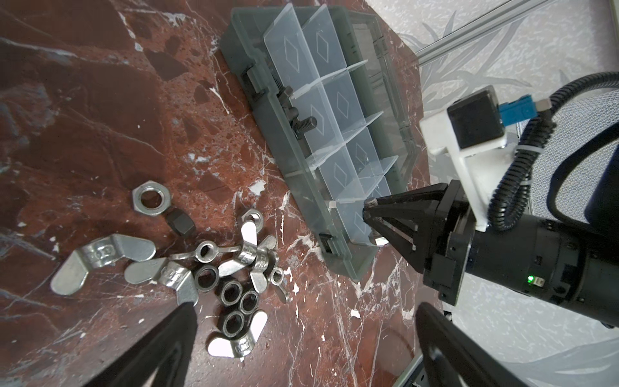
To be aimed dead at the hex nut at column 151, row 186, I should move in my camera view up.
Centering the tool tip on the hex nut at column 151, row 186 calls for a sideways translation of 11.8 cm left.
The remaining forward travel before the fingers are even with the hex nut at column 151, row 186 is 9.0 cm.
